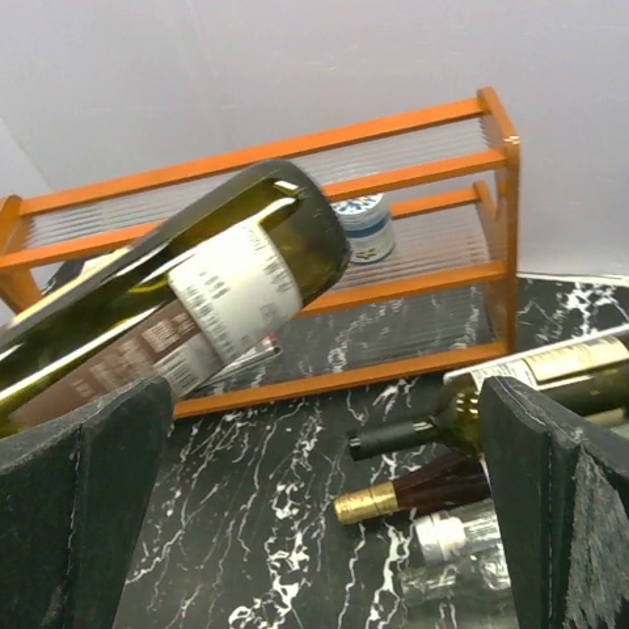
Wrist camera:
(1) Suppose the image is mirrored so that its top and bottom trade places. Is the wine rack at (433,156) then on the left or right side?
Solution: right
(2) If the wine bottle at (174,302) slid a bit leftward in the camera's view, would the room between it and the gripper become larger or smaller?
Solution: larger
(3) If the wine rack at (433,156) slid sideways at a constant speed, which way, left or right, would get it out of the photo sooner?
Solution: right
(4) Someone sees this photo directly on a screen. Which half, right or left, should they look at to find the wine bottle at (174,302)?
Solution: left
